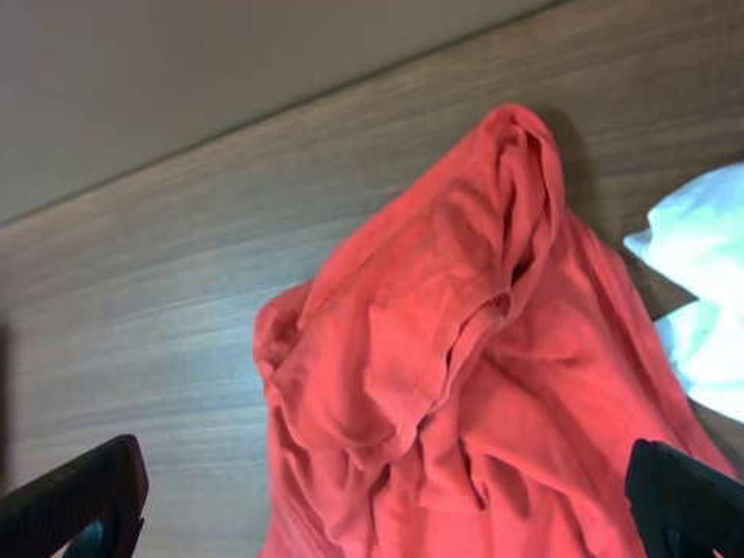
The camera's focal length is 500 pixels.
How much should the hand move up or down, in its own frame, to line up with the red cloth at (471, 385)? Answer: 110mm down
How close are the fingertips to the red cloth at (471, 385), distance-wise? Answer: 210mm
